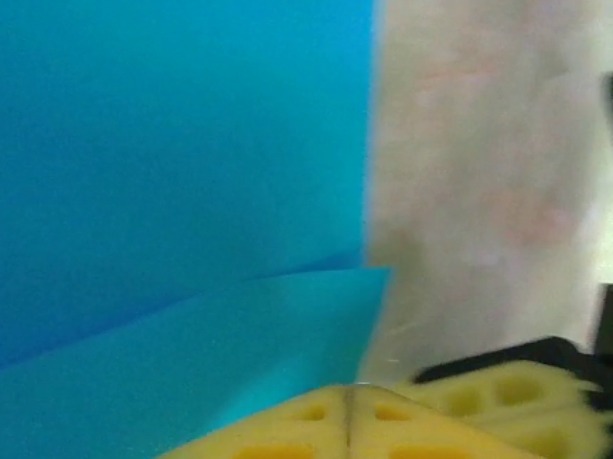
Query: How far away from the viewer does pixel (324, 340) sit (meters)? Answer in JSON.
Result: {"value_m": 0.114}
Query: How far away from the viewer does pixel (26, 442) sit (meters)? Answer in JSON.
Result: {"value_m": 0.078}
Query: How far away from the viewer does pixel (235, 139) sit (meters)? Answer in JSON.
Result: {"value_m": 0.089}
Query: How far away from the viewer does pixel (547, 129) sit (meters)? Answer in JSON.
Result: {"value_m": 0.168}
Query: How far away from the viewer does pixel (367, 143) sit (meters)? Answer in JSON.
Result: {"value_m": 0.111}
